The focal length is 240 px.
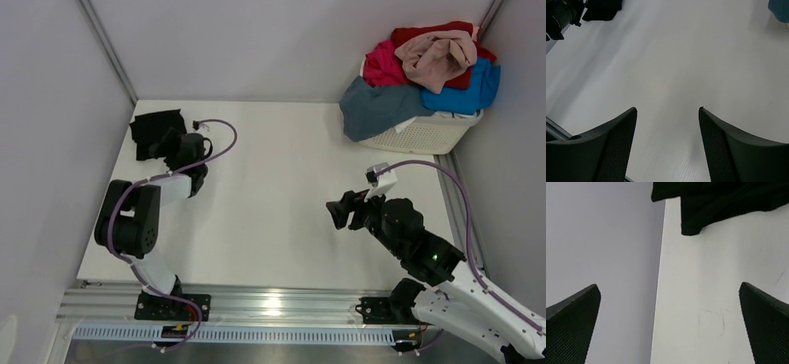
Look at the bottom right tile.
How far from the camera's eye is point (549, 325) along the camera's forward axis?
3.52 inches

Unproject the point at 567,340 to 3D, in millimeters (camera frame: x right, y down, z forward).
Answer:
(-43, 29, 105)

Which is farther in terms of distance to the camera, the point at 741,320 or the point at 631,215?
the point at 631,215

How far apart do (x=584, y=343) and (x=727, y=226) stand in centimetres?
20.0

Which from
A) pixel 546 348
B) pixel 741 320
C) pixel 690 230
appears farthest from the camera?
pixel 690 230

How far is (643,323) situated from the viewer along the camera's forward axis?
41.9 centimetres

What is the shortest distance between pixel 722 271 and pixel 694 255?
55 mm

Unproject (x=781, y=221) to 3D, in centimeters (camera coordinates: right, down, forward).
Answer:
(10.3, -4.6, 21.2)

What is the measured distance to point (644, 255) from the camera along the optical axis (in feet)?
1.332

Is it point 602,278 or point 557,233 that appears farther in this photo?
point 602,278

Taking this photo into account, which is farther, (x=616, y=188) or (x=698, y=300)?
(x=616, y=188)

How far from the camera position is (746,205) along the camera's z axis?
236 mm

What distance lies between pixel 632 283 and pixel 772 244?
0.790 feet

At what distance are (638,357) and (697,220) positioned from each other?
26.3cm

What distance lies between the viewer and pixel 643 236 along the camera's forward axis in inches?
15.74

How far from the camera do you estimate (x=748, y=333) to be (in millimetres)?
136

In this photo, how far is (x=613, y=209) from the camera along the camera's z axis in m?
0.368

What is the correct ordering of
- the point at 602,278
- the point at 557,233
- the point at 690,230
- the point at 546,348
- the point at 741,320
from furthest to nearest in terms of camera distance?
the point at 602,278
the point at 557,233
the point at 690,230
the point at 741,320
the point at 546,348

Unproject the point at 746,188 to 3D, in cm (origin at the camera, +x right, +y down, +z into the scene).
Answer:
(7.5, -8.0, 22.3)

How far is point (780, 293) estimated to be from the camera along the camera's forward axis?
21.4 cm

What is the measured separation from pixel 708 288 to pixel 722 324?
0.044 metres

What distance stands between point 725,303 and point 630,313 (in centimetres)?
18.7

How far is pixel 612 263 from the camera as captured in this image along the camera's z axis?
378mm
